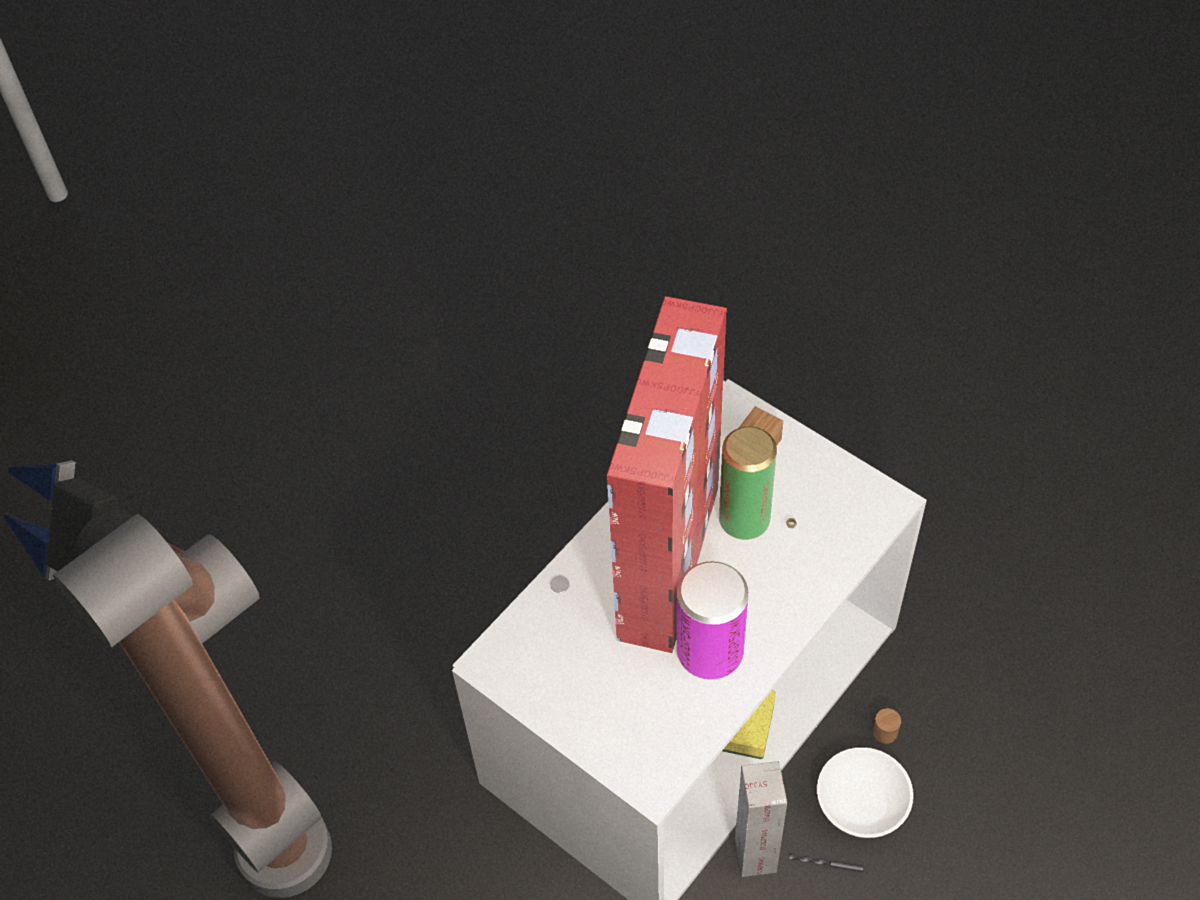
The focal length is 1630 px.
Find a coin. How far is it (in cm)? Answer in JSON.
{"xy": [559, 584], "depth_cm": 164.6}
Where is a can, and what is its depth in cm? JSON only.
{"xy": [711, 619], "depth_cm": 148.3}
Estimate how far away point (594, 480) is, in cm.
205.1
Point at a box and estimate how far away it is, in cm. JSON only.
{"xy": [760, 818], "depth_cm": 162.2}
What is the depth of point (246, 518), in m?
2.04
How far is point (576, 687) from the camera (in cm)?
158.3
